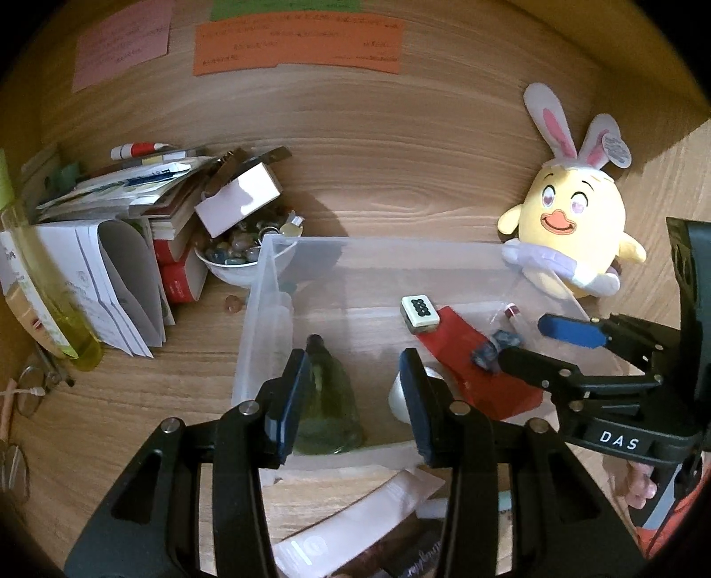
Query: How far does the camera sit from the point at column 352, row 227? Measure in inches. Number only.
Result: 13.0
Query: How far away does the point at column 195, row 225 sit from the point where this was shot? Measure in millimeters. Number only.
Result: 222
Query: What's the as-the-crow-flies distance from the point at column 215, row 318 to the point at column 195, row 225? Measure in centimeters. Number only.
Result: 9.1
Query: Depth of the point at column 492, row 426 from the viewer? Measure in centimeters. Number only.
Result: 6.4
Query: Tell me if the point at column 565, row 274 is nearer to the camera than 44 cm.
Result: yes
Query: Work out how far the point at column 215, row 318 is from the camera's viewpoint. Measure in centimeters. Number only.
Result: 23.3
